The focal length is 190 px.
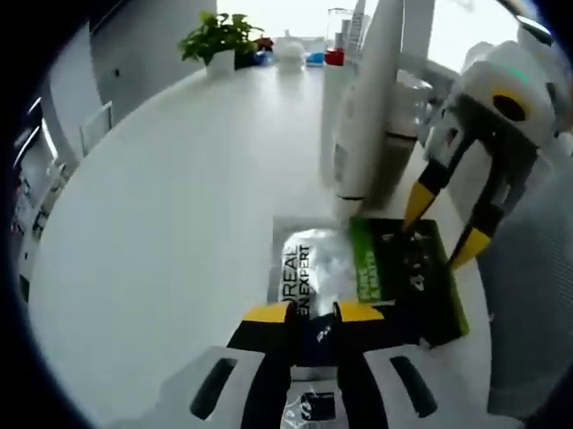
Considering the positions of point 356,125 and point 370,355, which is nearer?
point 370,355

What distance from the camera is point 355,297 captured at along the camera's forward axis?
0.122 meters

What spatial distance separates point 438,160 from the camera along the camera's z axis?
0.371 feet

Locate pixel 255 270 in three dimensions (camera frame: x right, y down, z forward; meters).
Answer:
(-0.024, 0.043, 0.145)

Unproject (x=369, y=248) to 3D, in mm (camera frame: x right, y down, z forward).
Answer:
(65, 27, 143)

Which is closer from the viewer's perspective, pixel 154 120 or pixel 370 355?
pixel 370 355

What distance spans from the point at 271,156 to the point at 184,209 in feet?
0.392

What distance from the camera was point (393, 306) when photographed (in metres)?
0.112

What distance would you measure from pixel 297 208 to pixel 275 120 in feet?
0.639

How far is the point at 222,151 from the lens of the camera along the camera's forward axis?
0.826ft

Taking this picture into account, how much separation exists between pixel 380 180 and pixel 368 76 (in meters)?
0.079

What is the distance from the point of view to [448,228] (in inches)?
5.83

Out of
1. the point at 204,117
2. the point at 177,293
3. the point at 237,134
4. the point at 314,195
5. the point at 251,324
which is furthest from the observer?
the point at 204,117

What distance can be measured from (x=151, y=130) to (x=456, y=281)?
625 mm

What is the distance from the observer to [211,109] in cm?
37.8

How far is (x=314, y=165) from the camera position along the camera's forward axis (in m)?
0.215

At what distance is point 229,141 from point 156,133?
0.249 m

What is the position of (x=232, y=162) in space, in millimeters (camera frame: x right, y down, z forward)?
(-69, -65, 233)

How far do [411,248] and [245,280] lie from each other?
13.8cm

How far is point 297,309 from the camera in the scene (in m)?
0.123

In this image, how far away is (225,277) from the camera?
0.143 m

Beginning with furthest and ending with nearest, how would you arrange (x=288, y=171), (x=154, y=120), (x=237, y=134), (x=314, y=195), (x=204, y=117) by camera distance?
(x=154, y=120), (x=204, y=117), (x=237, y=134), (x=288, y=171), (x=314, y=195)

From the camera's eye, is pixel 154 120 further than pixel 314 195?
Yes
